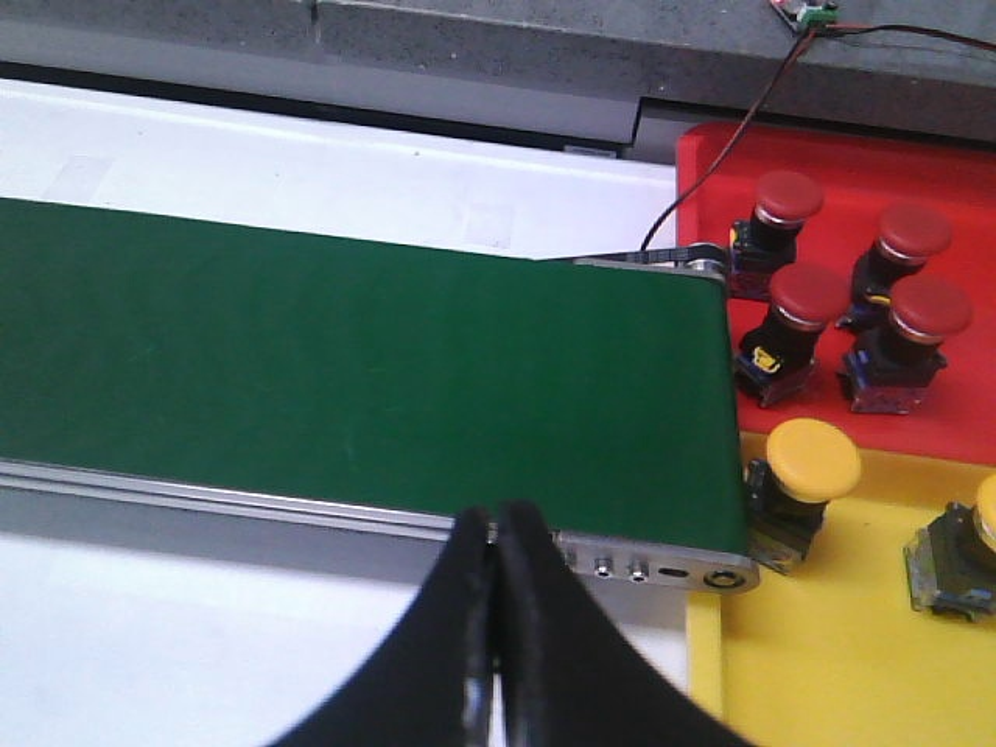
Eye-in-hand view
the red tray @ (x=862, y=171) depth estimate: 53.2 centimetres
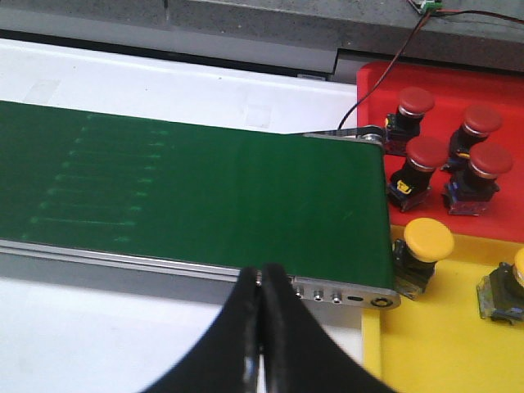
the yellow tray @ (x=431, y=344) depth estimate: 34.1 centimetres
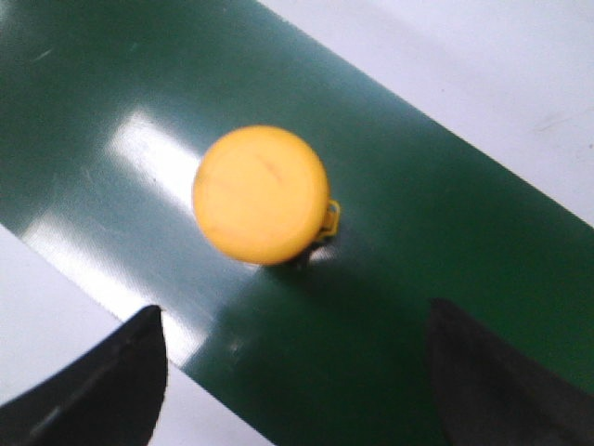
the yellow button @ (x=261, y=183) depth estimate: 11.3 centimetres
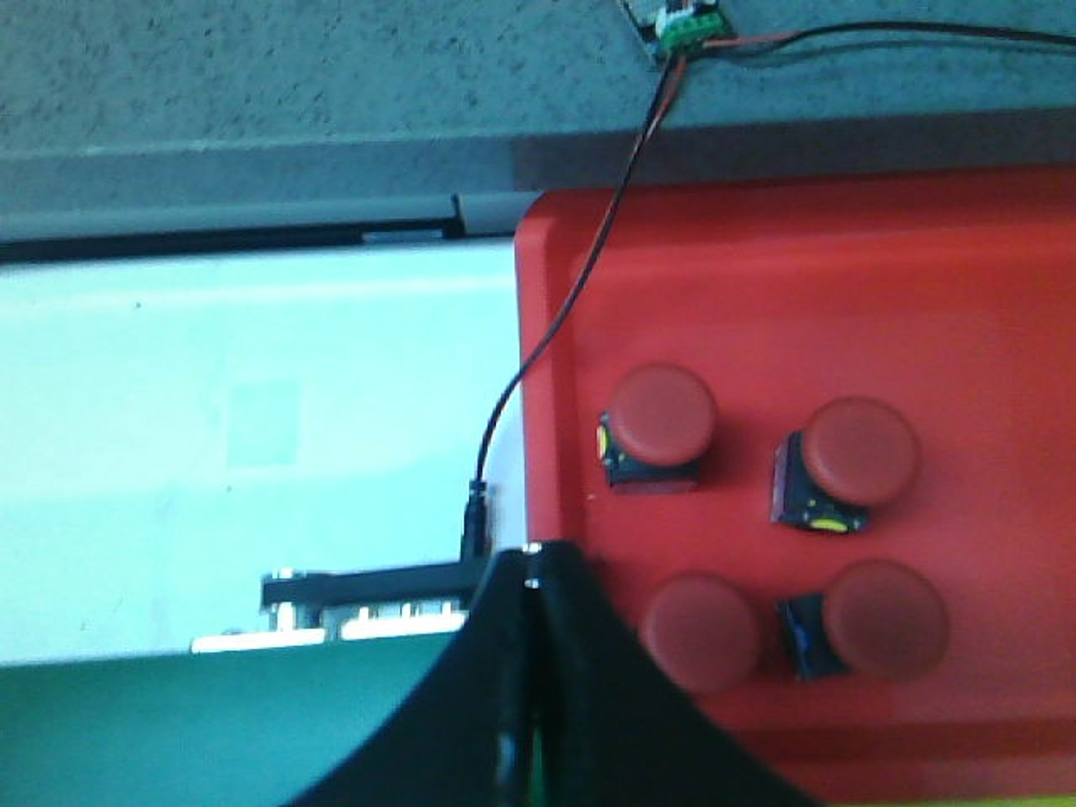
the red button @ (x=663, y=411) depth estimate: 28.7 centimetres
